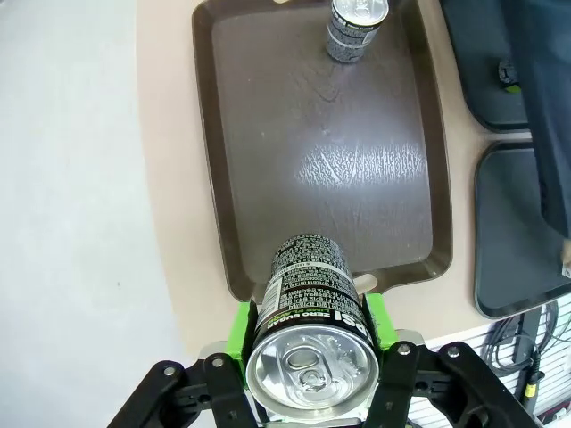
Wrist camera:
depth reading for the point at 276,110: 373 mm.
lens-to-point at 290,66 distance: 363 mm.
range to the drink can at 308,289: 137 mm.
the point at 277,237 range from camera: 399 mm.
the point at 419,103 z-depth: 368 mm.
